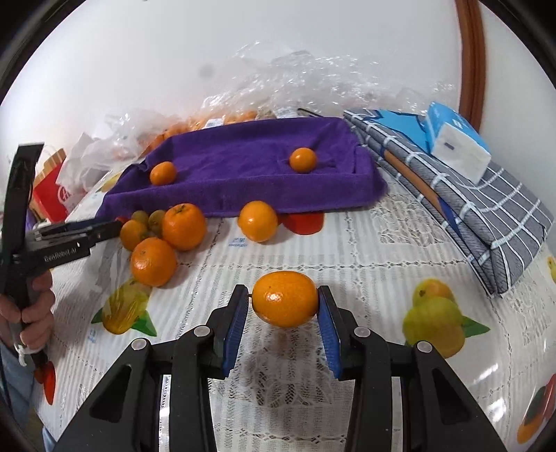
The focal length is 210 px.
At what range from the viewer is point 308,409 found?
0.087 m

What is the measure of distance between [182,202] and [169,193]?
19 mm

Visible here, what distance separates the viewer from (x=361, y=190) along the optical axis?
18.1cm

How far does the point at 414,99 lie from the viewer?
35.7cm

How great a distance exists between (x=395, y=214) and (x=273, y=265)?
0.425ft

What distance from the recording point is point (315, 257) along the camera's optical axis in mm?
165

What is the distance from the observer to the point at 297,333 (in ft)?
0.401

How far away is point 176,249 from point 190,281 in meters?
0.035

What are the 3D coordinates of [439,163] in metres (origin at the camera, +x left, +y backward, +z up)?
(-0.188, -0.196, 0.087)

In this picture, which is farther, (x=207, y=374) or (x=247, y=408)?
(x=247, y=408)

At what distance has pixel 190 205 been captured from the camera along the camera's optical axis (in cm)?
17.7

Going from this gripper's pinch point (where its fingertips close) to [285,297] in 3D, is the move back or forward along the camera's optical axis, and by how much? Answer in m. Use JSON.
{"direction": "back", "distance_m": 0.027}

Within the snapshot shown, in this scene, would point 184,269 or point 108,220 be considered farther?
point 108,220

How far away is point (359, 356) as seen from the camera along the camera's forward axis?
67 millimetres

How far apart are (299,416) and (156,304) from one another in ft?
0.433

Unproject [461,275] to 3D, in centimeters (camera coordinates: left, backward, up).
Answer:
(-15.0, -13.1, -3.3)

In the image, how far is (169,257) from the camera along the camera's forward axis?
0.155 meters

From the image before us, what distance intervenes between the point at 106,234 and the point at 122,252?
3.5cm

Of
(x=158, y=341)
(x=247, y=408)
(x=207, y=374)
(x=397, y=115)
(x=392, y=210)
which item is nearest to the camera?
(x=207, y=374)

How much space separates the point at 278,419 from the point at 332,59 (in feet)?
1.897

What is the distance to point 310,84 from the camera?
0.373 metres

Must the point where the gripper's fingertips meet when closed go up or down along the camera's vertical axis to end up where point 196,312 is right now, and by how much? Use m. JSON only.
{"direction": "down", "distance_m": 0.018}

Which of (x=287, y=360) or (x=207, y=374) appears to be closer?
(x=207, y=374)

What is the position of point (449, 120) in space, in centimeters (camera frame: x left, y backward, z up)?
(-22.1, -18.6, 15.4)

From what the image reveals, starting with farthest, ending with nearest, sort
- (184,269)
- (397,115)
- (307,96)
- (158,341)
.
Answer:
(307,96) → (397,115) → (184,269) → (158,341)

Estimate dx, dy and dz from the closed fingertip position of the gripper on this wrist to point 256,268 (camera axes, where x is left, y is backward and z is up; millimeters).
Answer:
(21, -34, 11)

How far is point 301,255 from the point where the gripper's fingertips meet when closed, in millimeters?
47
